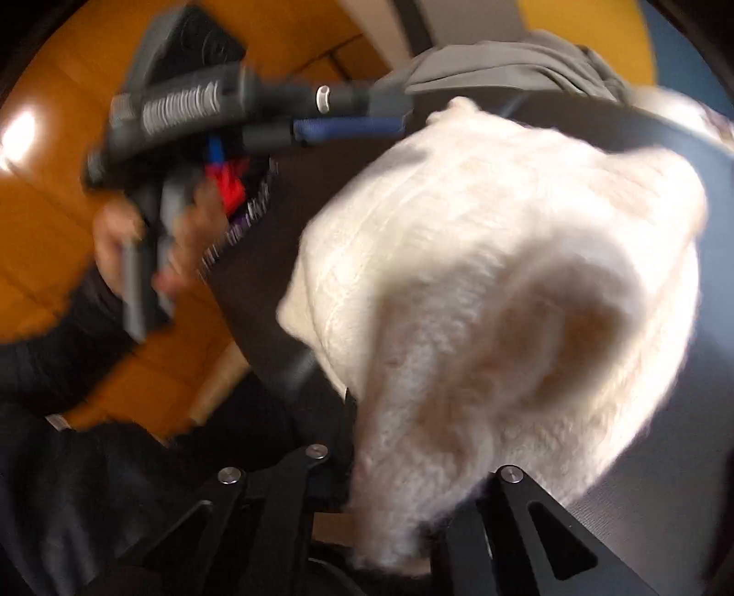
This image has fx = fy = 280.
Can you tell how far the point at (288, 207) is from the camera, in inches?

18.1

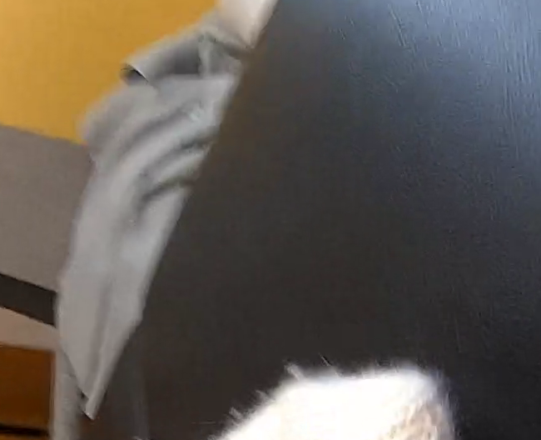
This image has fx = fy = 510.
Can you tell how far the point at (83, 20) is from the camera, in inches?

28.5

